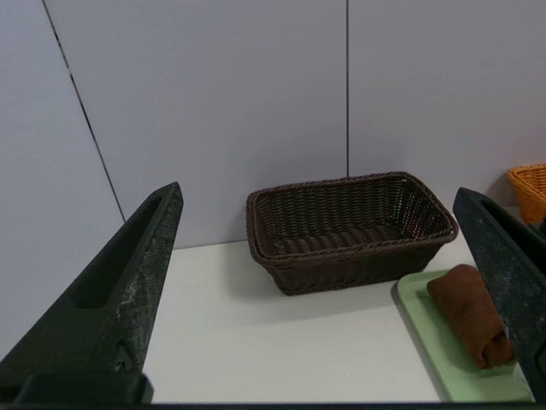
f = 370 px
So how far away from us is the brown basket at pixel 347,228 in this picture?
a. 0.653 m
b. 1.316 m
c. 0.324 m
a. 0.653 m

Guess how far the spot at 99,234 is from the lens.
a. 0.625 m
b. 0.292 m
a. 0.625 m

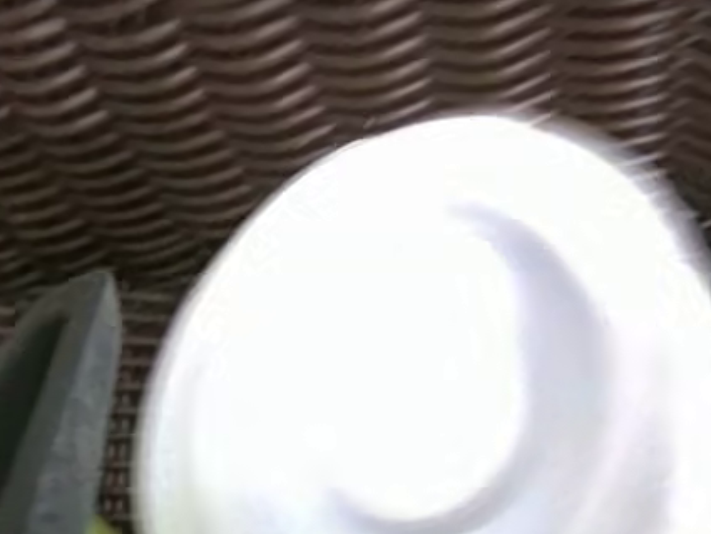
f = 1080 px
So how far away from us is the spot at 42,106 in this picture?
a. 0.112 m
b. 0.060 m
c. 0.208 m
c. 0.208 m

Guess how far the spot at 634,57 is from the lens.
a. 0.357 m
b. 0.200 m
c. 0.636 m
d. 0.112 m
b. 0.200 m

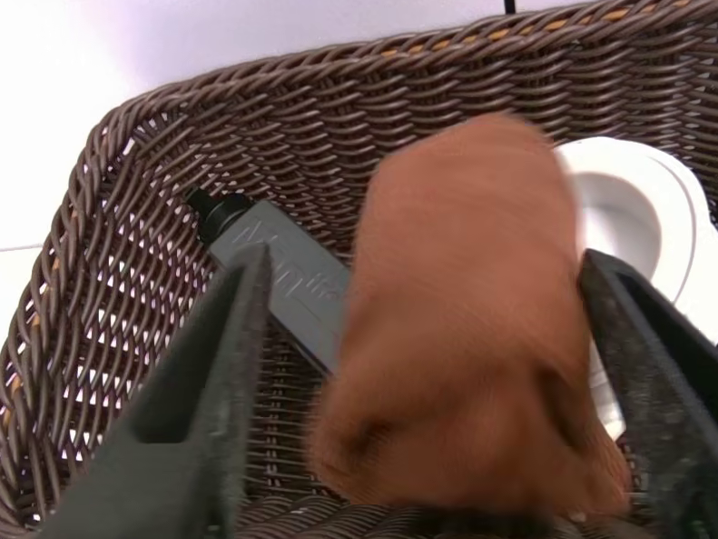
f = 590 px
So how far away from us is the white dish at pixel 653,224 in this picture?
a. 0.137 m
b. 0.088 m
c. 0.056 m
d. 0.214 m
d. 0.214 m

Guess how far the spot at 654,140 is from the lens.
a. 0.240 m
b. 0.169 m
a. 0.240 m

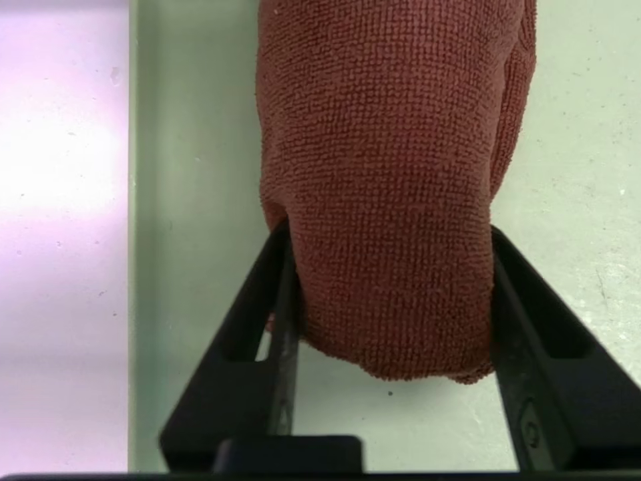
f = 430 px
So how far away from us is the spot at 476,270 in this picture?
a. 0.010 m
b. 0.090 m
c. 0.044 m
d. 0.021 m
b. 0.090 m

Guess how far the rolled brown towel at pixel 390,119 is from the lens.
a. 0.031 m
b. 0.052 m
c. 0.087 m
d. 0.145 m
c. 0.087 m

